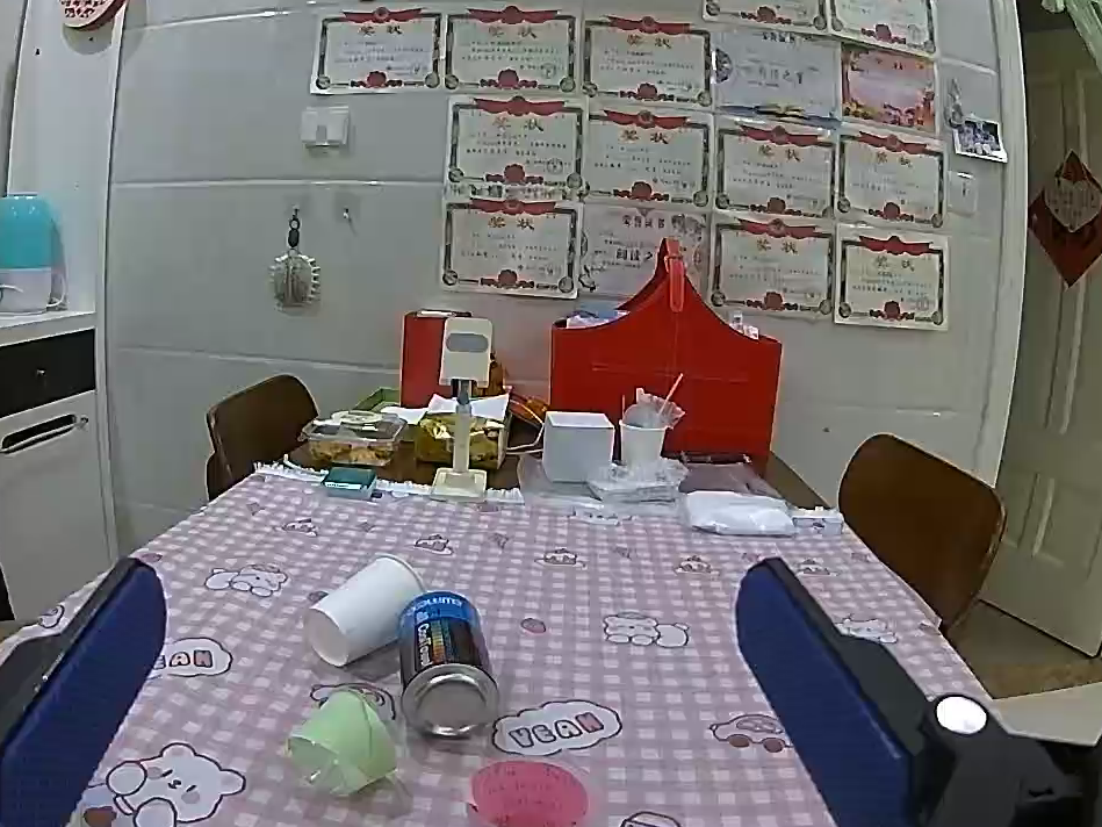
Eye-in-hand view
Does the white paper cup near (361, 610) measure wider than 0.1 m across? No.
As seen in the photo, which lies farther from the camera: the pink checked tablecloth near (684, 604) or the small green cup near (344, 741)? pink checked tablecloth
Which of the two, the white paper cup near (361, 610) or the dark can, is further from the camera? white paper cup
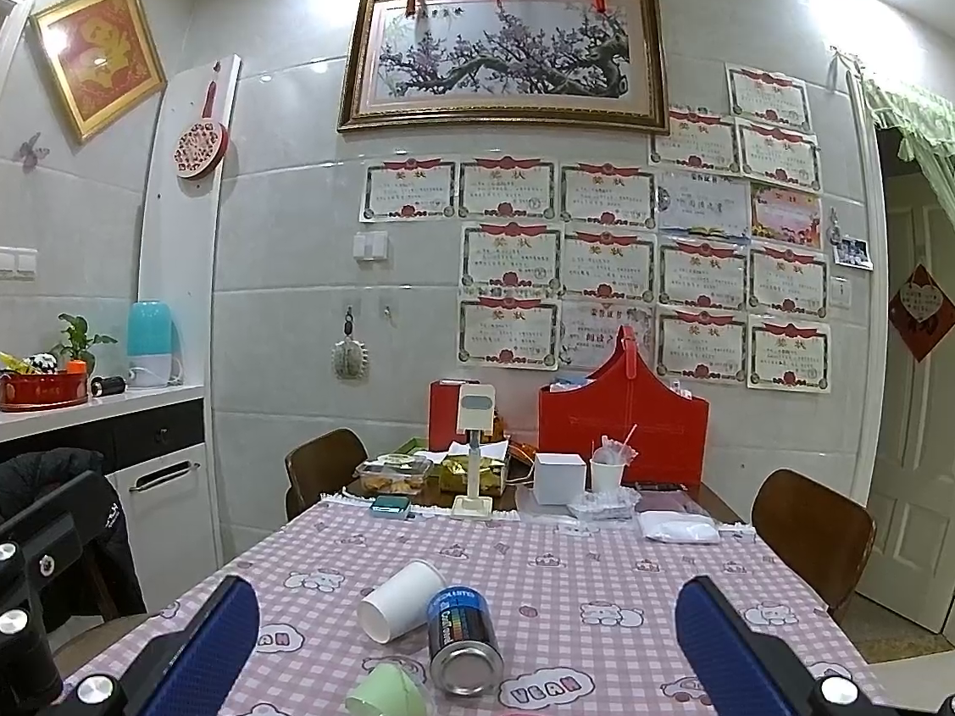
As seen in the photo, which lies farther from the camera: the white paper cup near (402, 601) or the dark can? white paper cup
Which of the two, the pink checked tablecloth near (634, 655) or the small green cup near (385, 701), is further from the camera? pink checked tablecloth
